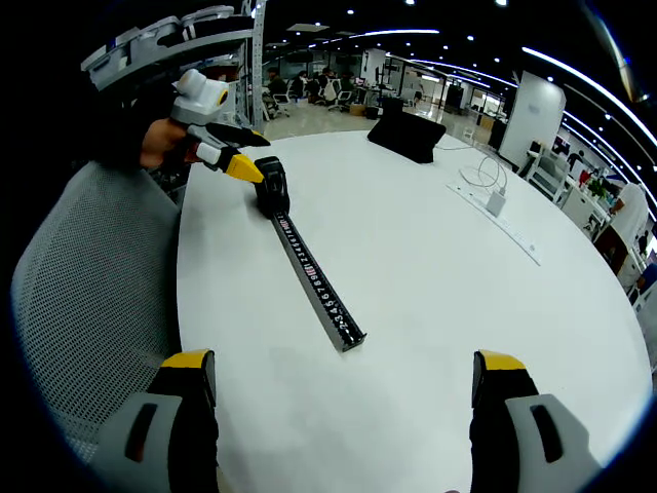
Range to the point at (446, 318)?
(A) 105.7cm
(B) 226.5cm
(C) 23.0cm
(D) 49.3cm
(C)
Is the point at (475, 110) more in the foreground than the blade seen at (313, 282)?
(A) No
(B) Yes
(A)
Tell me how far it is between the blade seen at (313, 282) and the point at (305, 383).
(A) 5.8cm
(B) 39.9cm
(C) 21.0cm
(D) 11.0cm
(D)
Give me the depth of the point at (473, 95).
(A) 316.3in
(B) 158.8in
(B)
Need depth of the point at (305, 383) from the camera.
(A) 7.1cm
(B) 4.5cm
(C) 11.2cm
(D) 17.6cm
(D)
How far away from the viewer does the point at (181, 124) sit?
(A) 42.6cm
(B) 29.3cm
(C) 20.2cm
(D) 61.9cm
(C)
